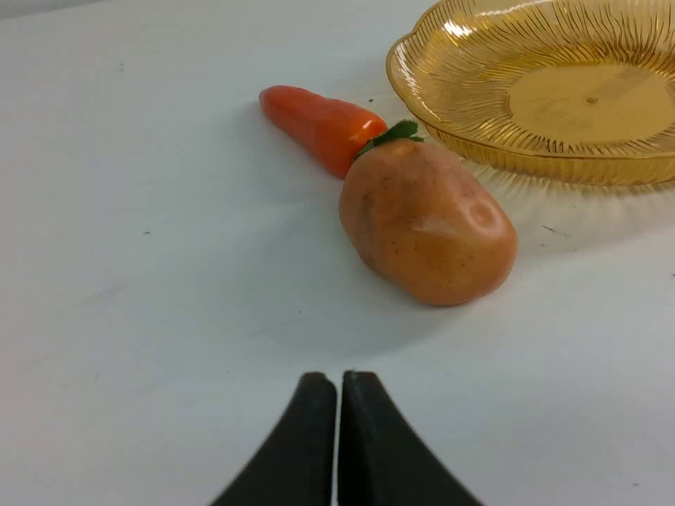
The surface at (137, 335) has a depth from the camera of 11.8 inches.
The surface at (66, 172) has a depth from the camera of 16.5 inches.
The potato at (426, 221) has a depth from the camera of 10.0 inches.
